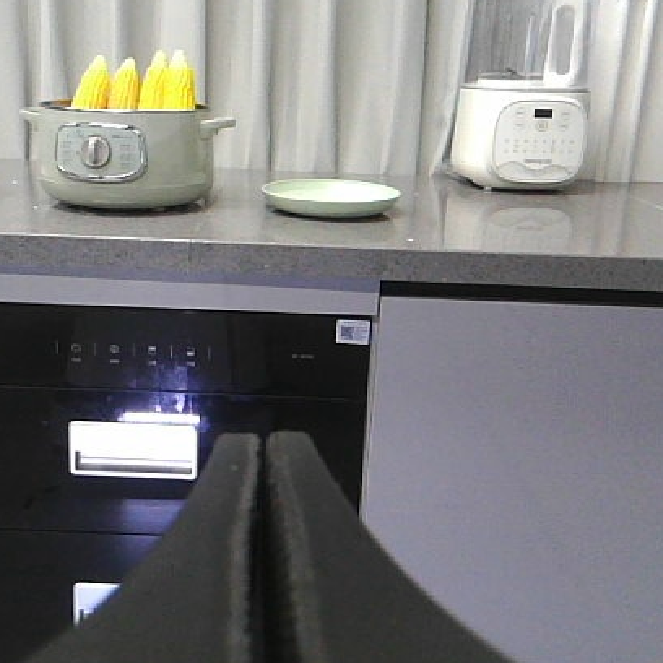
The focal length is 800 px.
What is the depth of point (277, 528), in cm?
9.4
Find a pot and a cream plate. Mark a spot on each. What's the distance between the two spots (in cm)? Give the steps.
Pot: at (106, 158), depth ≈ 102.2 cm
Cream plate: at (351, 203), depth ≈ 105.6 cm
Gap across the image ≈ 32.0 cm
Depth gap = 105.6 - 102.2 = 3.4 cm
Total distance = √(gap across the image² + depth gap²) = √(32.0² + 3.4²) = 32.2 cm
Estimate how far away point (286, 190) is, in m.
1.200
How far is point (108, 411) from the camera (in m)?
1.023
